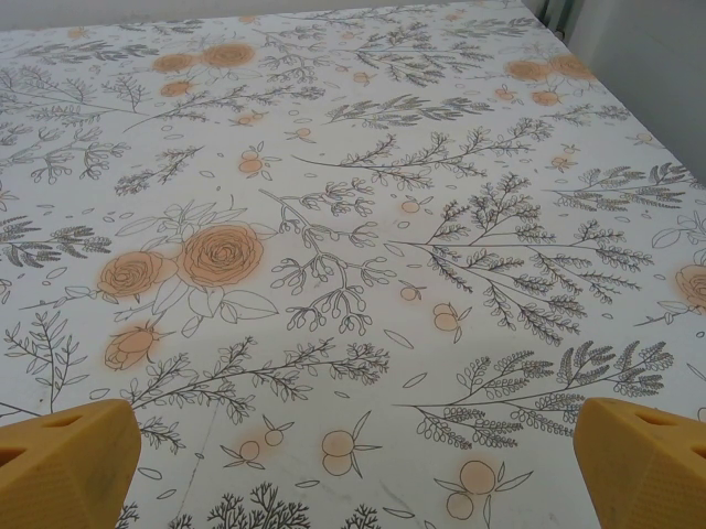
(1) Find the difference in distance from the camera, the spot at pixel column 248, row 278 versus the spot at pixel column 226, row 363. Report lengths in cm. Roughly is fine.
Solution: 3
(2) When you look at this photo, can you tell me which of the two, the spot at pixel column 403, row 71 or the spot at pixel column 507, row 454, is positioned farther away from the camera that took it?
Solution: spot at pixel column 403, row 71
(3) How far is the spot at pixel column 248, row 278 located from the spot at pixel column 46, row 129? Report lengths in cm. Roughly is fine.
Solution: 19
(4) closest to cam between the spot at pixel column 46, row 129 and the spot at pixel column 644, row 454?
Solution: spot at pixel column 644, row 454
